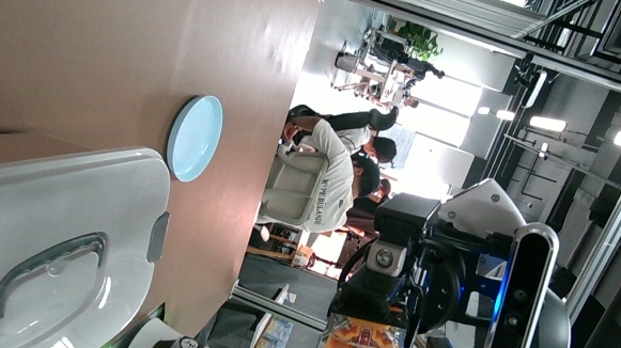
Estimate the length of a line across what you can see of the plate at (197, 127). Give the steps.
True size ≈ 18.3 cm
Edge pixels: (178, 179), (210, 95)
Size in the image = sqrt((210 - 178)^2 + (179 - 95)^2) = 90 px
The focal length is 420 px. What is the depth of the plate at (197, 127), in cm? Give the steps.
Depth = focal length * true size / size in the image = 420 * 18.3 / 90 = 85.4 cm
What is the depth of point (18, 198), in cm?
30.2
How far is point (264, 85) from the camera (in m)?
1.17
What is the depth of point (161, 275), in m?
0.96
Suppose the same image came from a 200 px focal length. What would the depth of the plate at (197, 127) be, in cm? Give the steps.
Depth = focal length * true size / size in the image = 200 * 18.3 / 90 = 40.7 cm
